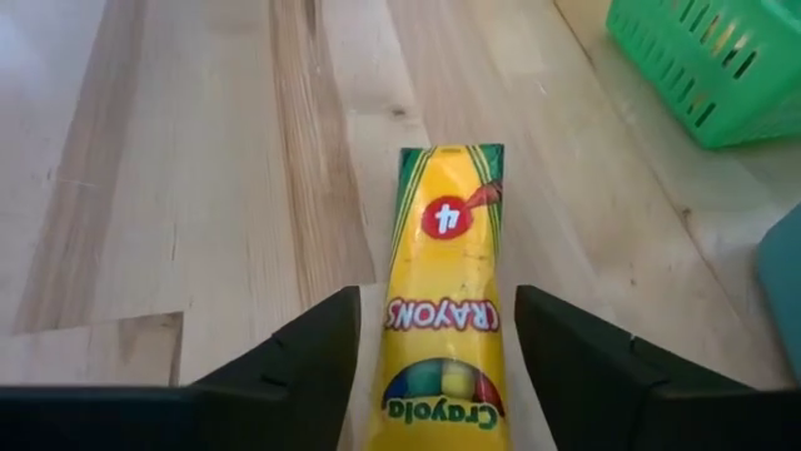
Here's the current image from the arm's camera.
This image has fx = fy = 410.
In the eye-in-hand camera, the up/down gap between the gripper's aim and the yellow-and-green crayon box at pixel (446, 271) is 0.008 m up.
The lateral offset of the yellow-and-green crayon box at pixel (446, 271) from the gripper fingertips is 0.001 m right.
